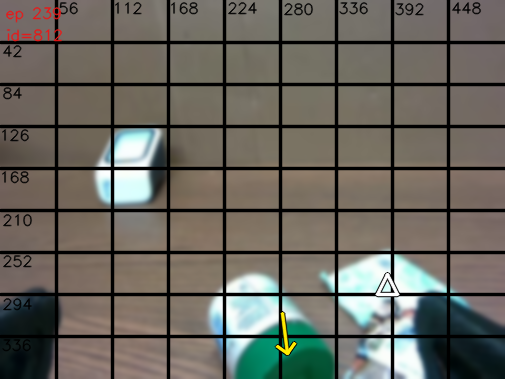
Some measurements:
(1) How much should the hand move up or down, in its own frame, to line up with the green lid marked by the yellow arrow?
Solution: That's 11.7cm down, gripper frame.
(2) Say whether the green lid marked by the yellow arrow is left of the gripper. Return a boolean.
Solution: false
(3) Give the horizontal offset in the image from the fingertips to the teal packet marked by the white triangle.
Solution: I'd say 12.5cm right.
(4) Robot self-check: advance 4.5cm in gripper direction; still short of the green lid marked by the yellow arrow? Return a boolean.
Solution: true
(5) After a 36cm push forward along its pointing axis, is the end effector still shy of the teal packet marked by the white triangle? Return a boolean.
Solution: false
